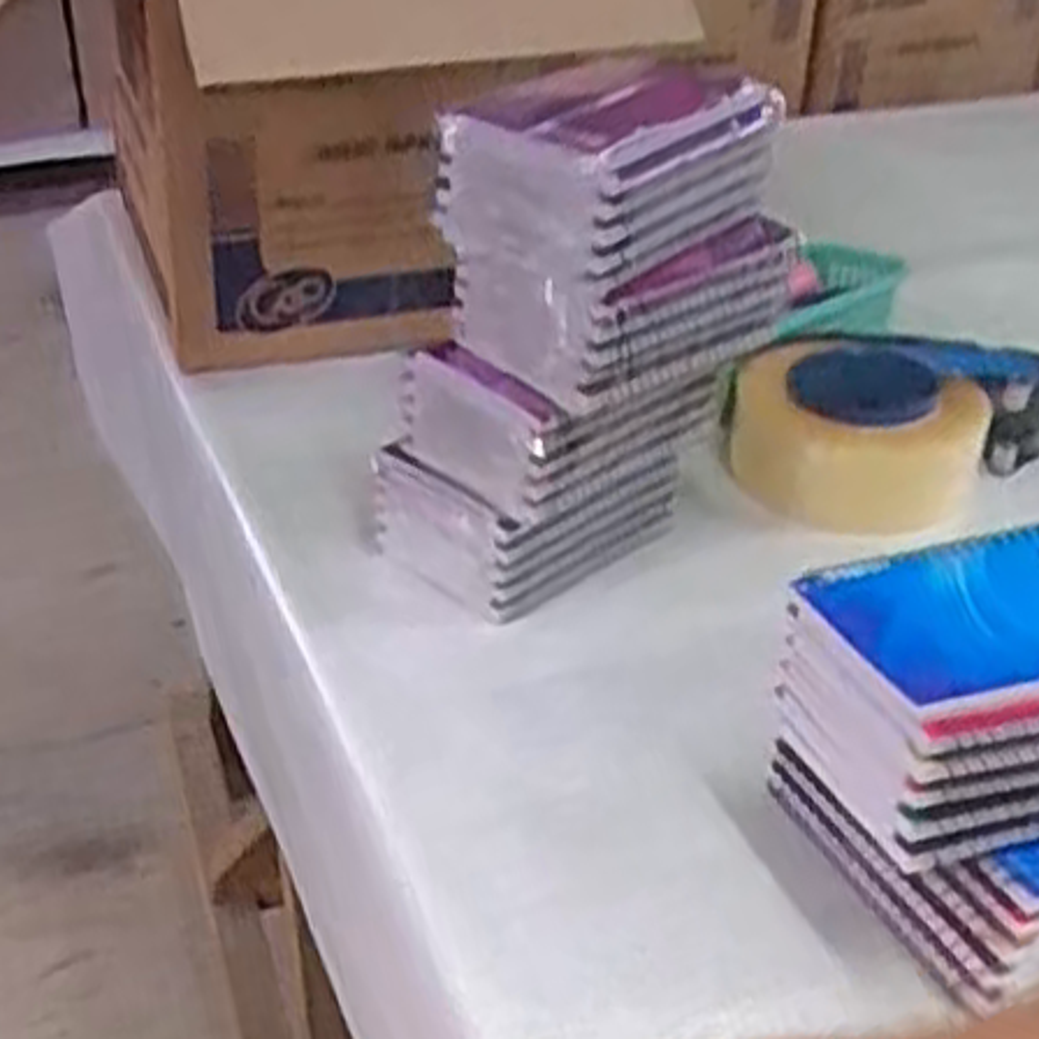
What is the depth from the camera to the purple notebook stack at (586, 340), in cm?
67.1
